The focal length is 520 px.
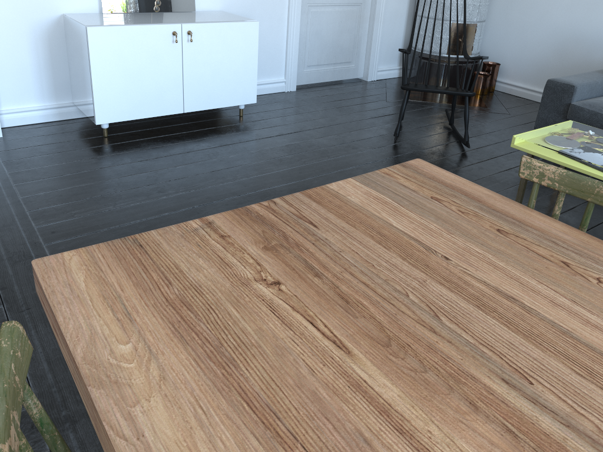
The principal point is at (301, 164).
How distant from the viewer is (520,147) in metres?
2.73

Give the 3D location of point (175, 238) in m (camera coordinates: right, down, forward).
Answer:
(-0.25, 0.15, 1.02)

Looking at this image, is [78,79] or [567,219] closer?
[567,219]

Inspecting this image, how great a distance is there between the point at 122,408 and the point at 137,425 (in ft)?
0.11

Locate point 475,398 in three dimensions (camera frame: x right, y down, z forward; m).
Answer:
(0.23, 0.32, 0.70)

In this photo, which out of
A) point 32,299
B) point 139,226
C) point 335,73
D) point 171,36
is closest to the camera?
point 32,299

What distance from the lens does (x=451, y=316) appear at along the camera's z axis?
855 millimetres

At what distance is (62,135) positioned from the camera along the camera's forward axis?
135 inches

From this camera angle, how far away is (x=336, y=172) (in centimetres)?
315

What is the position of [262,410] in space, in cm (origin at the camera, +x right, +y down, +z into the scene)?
(-5, 31, 66)

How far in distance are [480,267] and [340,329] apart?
1.12ft

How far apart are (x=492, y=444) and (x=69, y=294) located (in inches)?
25.7

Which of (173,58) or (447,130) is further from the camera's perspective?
(447,130)

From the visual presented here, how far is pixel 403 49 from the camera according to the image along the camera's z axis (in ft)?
11.8

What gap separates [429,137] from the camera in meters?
3.87

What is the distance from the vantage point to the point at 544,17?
486 centimetres

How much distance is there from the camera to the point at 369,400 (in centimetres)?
68

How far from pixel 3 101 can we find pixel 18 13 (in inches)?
23.0

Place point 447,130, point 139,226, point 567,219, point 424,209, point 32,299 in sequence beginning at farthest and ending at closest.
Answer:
point 447,130, point 567,219, point 139,226, point 32,299, point 424,209

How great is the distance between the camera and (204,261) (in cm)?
95

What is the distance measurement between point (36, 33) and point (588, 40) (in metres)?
4.45

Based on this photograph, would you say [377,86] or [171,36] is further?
[377,86]

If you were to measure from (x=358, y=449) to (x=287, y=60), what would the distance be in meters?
4.26
